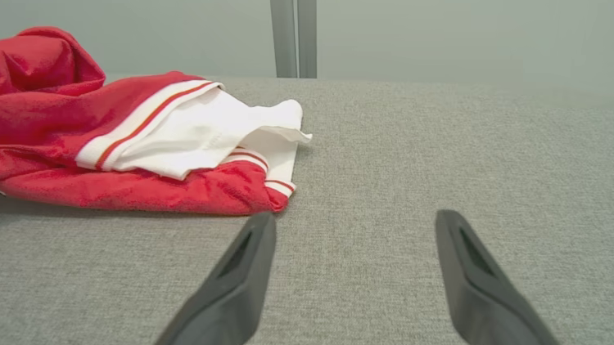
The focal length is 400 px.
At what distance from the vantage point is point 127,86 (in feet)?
0.91

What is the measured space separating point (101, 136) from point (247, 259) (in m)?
0.20

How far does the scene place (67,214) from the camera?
0.25 metres

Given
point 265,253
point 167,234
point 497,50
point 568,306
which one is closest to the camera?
point 265,253

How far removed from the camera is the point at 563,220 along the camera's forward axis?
0.792ft

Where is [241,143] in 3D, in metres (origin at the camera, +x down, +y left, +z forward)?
(-0.019, 0.043, 0.270)

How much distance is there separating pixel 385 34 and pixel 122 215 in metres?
0.57

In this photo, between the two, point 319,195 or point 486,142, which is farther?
point 486,142

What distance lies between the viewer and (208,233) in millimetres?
232

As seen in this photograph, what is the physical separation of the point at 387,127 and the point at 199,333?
0.28m

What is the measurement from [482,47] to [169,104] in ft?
1.93

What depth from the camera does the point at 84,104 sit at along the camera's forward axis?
0.26 metres

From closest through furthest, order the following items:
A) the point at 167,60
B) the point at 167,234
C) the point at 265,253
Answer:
the point at 265,253, the point at 167,234, the point at 167,60

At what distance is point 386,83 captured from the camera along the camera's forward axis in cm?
43.0

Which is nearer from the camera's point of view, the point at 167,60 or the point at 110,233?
the point at 110,233

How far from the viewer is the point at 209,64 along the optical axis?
2.435ft

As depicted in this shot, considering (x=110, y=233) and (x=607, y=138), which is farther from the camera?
(x=607, y=138)

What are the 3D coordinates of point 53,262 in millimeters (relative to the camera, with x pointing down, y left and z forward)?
(47, 132, 217)

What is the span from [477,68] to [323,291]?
62.9cm

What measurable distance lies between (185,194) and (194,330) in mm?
173

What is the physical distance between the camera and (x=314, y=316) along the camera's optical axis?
0.19m

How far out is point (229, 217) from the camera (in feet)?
0.79

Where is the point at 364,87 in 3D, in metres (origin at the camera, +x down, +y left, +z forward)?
(-0.087, -0.060, 0.420)
